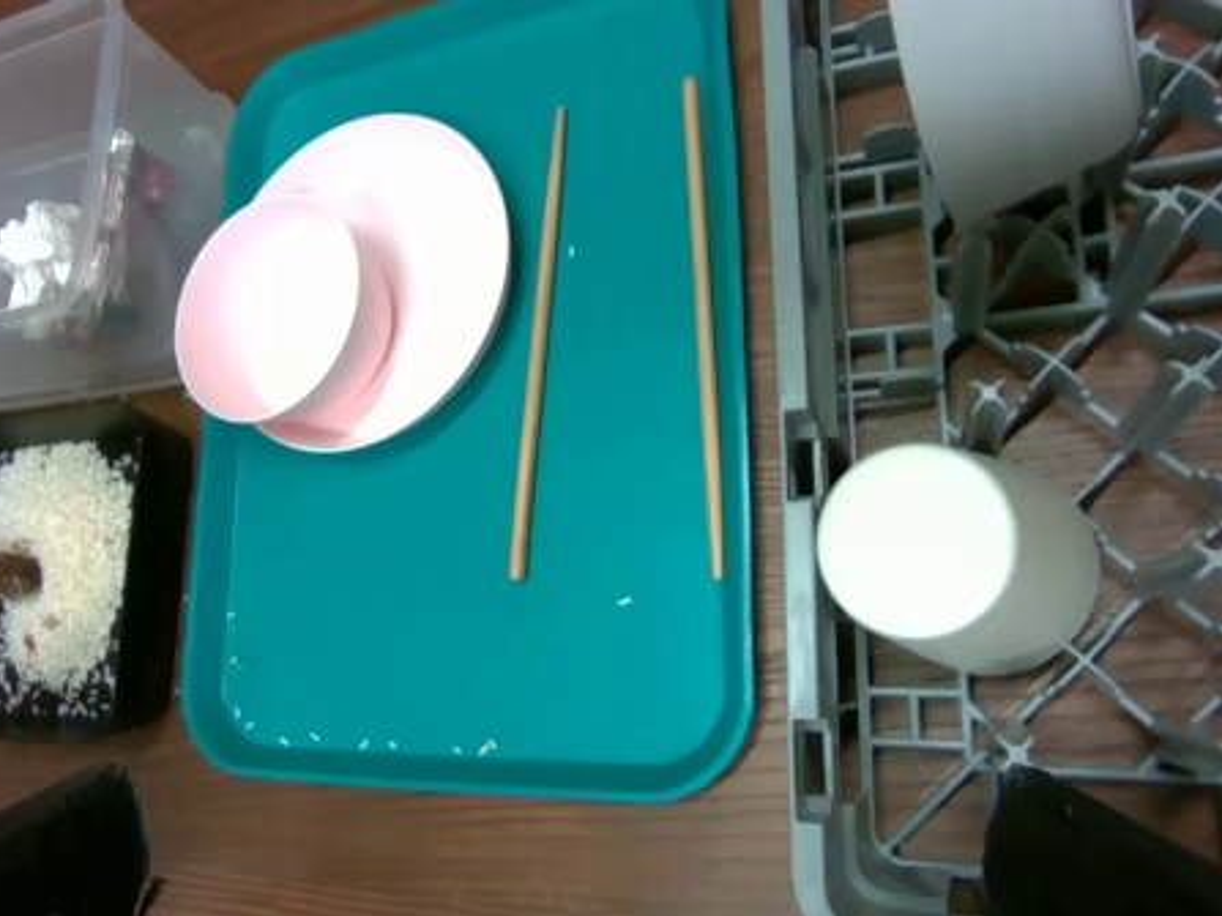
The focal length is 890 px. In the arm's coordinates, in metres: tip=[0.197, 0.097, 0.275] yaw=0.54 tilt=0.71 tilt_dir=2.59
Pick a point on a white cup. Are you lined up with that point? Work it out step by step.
White cup: at (1021, 66)
Spot straight below the gripper: (795, 716)
Error right in the picture ≈ 0.069 m
Error up in the picture ≈ 0.157 m
Picture right, in the arm's axes = (cos(yaw), sin(yaw)) = (cos(0.54), sin(0.54)) = (0.858, 0.514)
Picture up, in the arm's axes = (-sin(yaw), cos(yaw)) = (-0.514, 0.858)
Move = error right × picture right + error up × picture up = 0.069 × (0.858, 0.514) + 0.157 × (-0.514, 0.858) = (-0.021, 0.170) m
Target = tip + move = (0.197, 0.097) + (-0.021, 0.170) = (0.176, 0.267) m
Distance to move = √((-0.021)² + 0.170²) = 0.171 m
Lined up (within 0.02 m)? 0.171 ≥ 0.02, so no
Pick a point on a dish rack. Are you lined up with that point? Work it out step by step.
Dish rack: at (1165, 340)
Spot straight below the gripper: (795, 716)
Error right in the picture ≈ 0.126 m
Error up in the picture ≈ 0.130 m
Picture right, in the arm's axes = (cos(yaw), sin(yaw)) = (cos(0.54), sin(0.54)) = (0.858, 0.514)
Picture up, in the arm's axes = (-sin(yaw), cos(yaw)) = (-0.514, 0.858)
Move = error right × picture right + error up × picture up = 0.126 × (0.858, 0.514) + 0.130 × (-0.514, 0.858) = (0.041, 0.176) m
Target = tip + move = (0.197, 0.097) + (0.041, 0.176) = (0.238, 0.273) m
Distance to move = √(0.041² + 0.176²) = 0.181 m
Lined up (within 0.02 m)? 0.181 ≥ 0.02, so no
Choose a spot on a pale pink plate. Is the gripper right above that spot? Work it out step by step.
Pale pink plate: at (389, 168)
Spot straight below the gripper: (795, 716)
Error right in the picture ≈ -0.213 m
Error up in the picture ≈ 0.276 m
Picture right, in the arm's axes = (cos(yaw), sin(yaw)) = (cos(0.54), sin(0.54)) = (0.858, 0.514)
Picture up, in the arm's axes = (-sin(yaw), cos(yaw)) = (-0.514, 0.858)
Move = error right × picture right + error up × picture up = -0.213 × (0.858, 0.514) + 0.276 × (-0.514, 0.858) = (-0.325, 0.127) m
Target = tip + move = (0.197, 0.097) + (-0.325, 0.127) = (-0.128, 0.224) m
Distance to move = √((-0.325)² + 0.127²) = 0.349 m
Lined up (within 0.02 m)? 0.349 ≥ 0.02, so no
